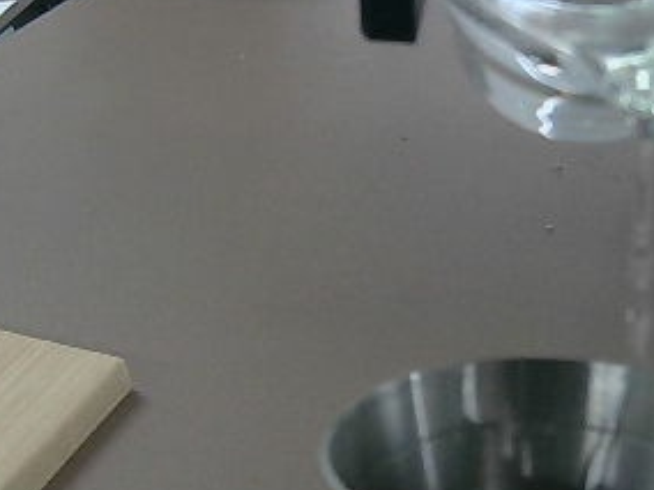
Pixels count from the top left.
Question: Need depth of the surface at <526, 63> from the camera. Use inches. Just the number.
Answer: 4.8

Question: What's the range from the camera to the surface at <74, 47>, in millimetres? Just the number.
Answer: 783

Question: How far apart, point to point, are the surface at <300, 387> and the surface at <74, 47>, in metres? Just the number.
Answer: 0.424

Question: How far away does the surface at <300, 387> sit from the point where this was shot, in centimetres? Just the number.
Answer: 44.8

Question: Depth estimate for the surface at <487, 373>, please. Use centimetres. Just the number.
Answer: 12.7

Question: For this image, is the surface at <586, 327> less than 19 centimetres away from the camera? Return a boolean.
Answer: false

